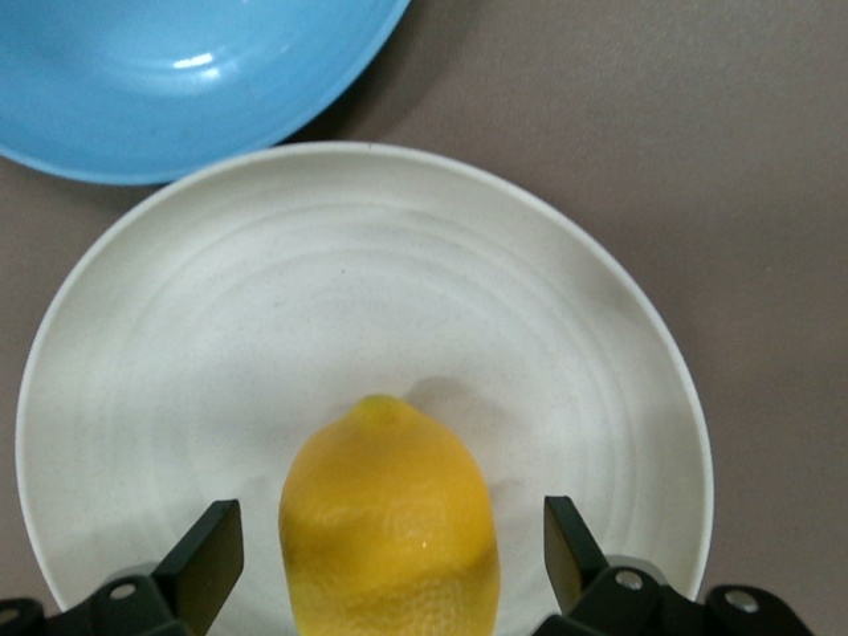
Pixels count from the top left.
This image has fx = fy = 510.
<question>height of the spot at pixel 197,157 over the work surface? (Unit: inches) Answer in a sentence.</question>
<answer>It's 0.9in up.</answer>
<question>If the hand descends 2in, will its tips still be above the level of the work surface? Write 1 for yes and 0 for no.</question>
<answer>0</answer>
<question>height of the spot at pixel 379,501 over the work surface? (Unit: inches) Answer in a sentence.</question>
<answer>It's 2.3in up.</answer>
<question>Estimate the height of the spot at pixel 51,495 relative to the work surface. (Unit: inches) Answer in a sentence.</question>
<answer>It's 1.4in up.</answer>
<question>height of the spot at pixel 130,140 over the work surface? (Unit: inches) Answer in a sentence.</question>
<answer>Its height is 0.7in.</answer>
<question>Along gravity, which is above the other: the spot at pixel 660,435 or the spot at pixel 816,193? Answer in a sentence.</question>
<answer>The spot at pixel 660,435 is higher.</answer>
